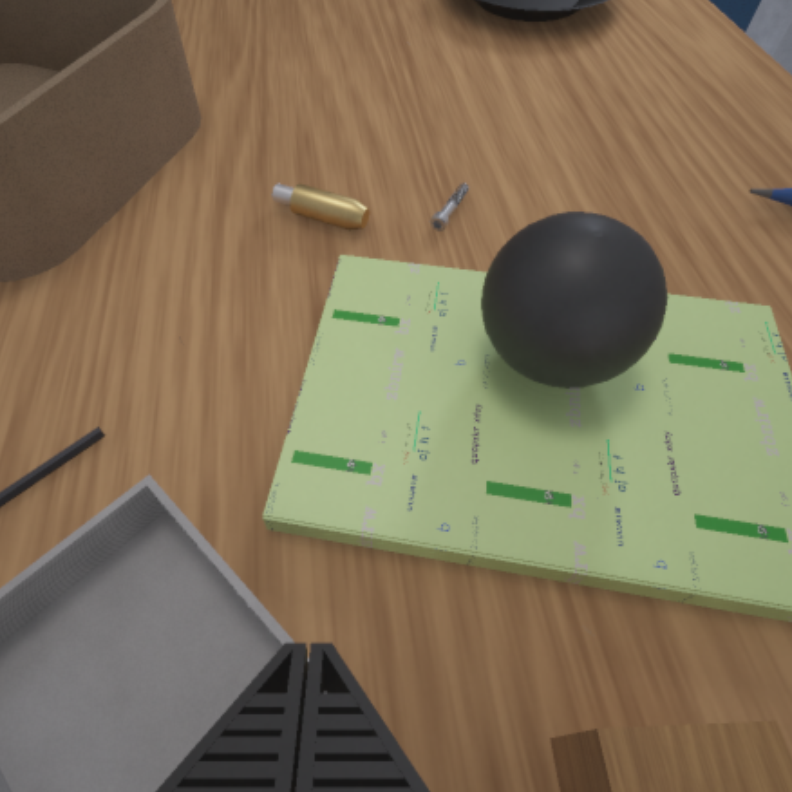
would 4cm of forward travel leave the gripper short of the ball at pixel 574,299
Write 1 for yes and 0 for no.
1

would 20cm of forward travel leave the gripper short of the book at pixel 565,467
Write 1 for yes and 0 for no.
0

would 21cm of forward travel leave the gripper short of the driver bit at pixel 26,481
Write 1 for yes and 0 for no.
0

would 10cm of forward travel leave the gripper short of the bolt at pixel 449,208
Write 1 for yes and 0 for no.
1

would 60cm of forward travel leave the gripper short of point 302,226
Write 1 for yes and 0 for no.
0

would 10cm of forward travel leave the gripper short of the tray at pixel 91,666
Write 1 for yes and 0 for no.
0

